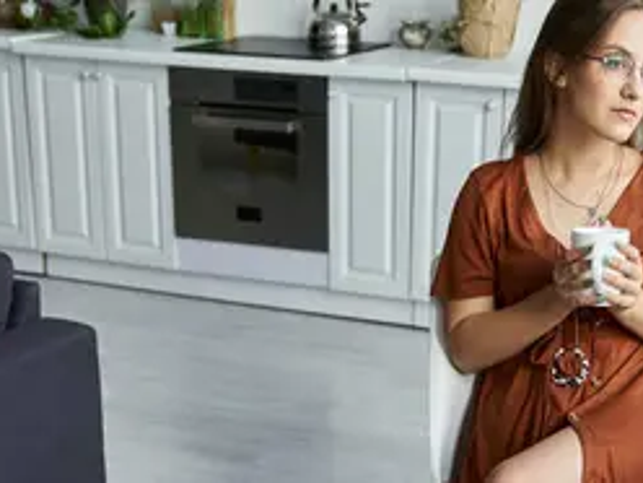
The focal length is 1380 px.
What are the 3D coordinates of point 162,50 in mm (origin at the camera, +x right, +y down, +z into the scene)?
(-461, -553, 4029)

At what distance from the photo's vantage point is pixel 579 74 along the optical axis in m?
1.64

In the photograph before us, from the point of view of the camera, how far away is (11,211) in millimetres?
4457

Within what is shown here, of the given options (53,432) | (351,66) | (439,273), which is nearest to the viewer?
(439,273)

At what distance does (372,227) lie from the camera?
12.8ft

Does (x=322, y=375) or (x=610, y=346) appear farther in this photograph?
(x=322, y=375)

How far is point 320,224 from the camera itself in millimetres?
3987

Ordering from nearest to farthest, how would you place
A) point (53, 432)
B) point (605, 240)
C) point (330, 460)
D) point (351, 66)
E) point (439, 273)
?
point (605, 240)
point (439, 273)
point (53, 432)
point (330, 460)
point (351, 66)

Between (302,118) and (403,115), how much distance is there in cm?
30

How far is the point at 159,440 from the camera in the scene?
323 cm

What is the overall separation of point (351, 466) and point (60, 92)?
1.72 metres

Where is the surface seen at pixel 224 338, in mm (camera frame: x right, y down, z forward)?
(-275, 276, 3926)

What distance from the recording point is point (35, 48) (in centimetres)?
417

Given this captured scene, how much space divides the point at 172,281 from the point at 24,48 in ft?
2.74

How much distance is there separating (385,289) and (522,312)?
2286 millimetres

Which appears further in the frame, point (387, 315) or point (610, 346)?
point (387, 315)

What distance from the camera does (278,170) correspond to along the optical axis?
3976 millimetres

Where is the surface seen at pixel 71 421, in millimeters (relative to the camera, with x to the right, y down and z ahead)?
(-426, 307, 2377)

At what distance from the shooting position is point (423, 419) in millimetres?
3304

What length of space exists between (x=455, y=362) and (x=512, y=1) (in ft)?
7.49

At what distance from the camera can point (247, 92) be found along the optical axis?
12.9ft

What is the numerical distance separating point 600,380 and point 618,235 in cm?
30

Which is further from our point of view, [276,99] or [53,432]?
[276,99]
